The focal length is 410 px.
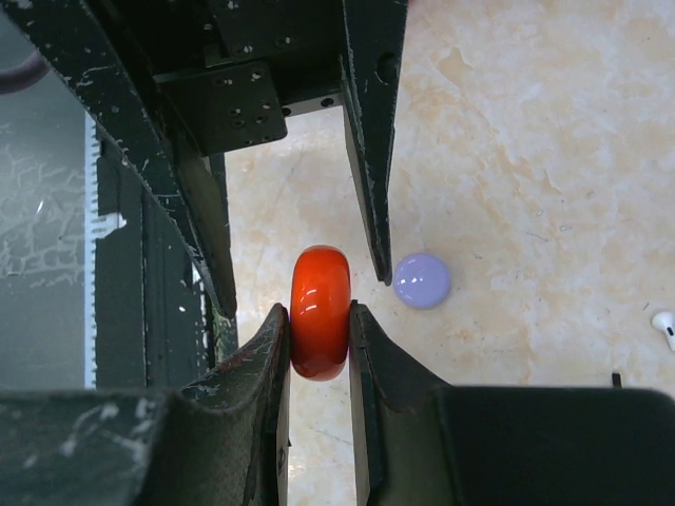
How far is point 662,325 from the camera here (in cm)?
33.2

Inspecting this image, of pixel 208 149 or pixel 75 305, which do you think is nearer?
pixel 208 149

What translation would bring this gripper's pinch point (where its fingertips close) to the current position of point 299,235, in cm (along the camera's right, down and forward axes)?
(-3.3, -4.0, 25.2)

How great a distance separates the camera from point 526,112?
38.8 centimetres

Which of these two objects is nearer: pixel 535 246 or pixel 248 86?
pixel 248 86

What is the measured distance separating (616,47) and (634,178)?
130mm

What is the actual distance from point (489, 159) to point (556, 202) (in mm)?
71

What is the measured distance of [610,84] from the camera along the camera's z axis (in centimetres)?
38.1

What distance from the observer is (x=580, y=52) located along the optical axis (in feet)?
1.280

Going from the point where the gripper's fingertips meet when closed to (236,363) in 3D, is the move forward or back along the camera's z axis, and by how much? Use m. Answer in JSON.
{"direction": "back", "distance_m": 0.058}

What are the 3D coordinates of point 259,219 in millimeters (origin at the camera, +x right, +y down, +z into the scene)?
(-76, -36, 409)

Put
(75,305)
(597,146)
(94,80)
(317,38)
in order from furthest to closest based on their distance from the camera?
(75,305) → (597,146) → (317,38) → (94,80)

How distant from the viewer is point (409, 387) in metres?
0.077

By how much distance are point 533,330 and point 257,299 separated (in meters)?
0.250

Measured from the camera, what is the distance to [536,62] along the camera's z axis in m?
0.395

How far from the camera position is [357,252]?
38.9cm

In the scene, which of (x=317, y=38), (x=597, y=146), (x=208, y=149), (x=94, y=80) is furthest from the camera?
(x=597, y=146)

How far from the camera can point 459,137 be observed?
15.48 inches

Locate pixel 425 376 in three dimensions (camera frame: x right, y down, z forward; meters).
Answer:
(0.018, 0.025, 0.084)

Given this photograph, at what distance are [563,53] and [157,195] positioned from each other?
0.415 meters

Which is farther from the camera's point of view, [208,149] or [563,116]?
[563,116]

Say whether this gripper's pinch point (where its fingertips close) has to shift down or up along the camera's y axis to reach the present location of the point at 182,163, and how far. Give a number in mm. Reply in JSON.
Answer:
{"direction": "up", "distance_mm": 52}

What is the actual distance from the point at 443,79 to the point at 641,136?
18.6cm

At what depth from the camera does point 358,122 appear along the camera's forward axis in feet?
0.437

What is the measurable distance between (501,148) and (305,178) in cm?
18.9

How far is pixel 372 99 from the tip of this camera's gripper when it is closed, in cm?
7.4

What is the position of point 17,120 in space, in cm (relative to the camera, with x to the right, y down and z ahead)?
(-36.4, -15.5, 46.5)
